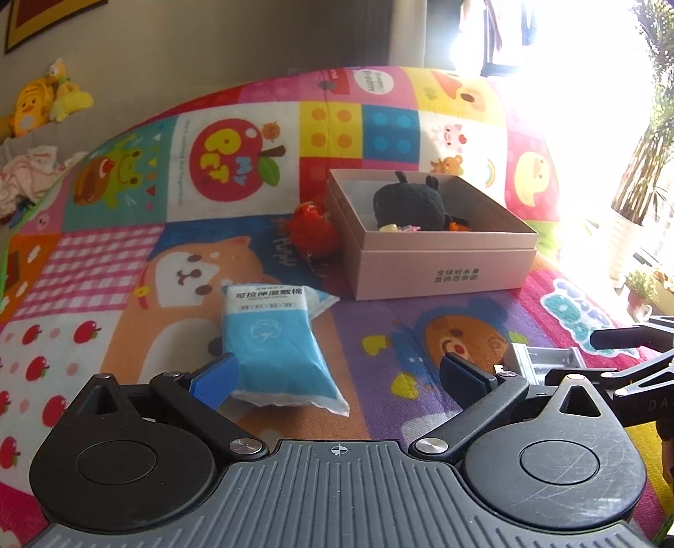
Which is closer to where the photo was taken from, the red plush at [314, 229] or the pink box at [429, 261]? The pink box.
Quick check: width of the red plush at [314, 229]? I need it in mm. 44 millimetres.
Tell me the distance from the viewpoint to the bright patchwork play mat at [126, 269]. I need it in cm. 30.4 centimetres.
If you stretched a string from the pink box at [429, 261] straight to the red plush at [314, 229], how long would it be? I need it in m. 0.117 metres.
